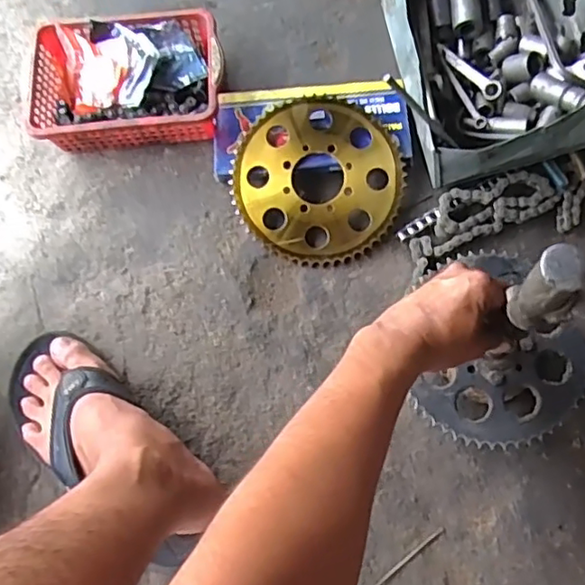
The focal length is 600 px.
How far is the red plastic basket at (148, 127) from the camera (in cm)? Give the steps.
Edges: (28, 90), (225, 72)
Physical size ≈ 24.7 cm
Size in pixels = √((225 − 28)² + (90 − 72)²) = 198 px
Depth = focal length × physical size ÷ size in pixels = 600 × 24.7 ÷ 198 = 74.8 cm
